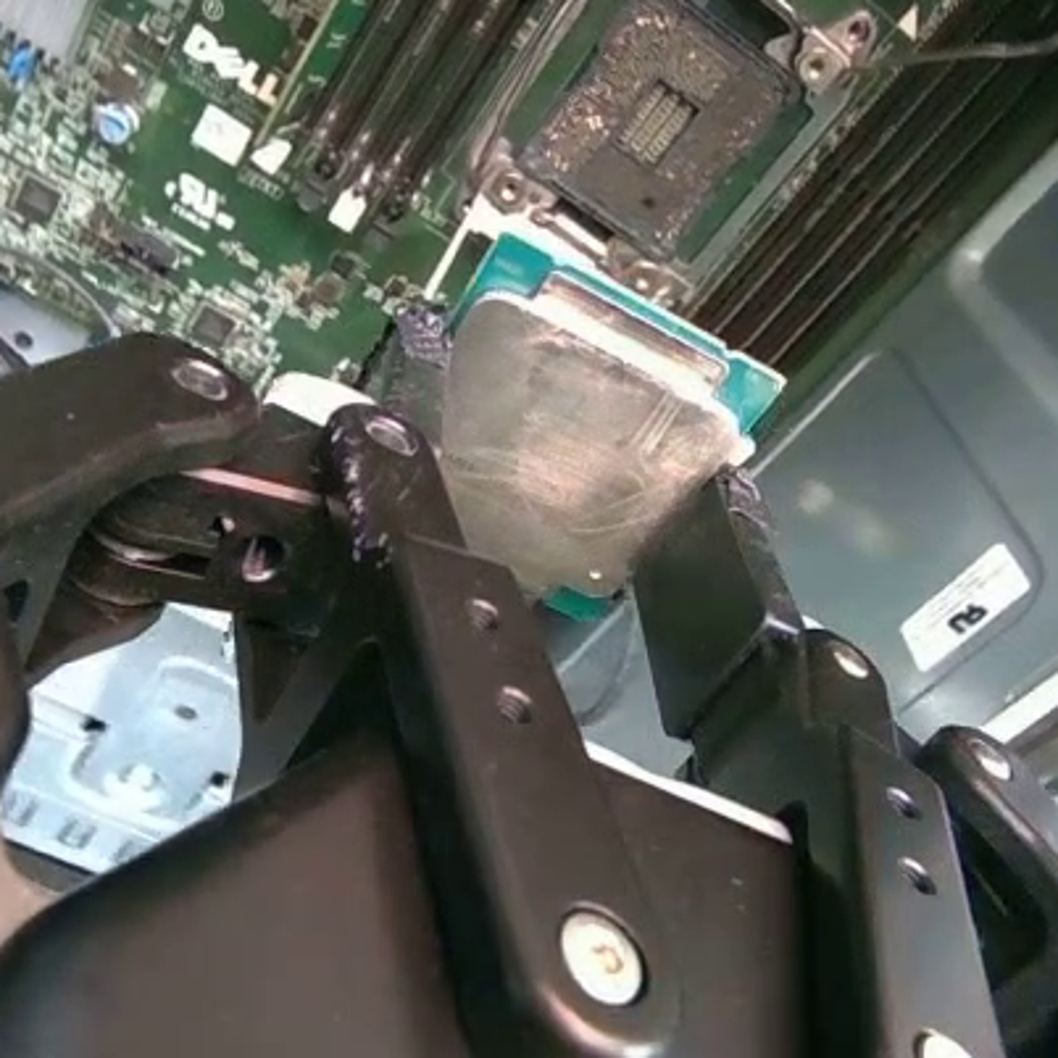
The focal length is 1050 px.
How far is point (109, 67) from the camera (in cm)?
27.1
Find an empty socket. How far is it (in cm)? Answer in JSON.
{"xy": [669, 111], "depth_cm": 27.4}
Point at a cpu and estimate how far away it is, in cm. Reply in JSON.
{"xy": [580, 411], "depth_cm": 14.2}
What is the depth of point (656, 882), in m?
0.079
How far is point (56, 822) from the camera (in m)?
0.321
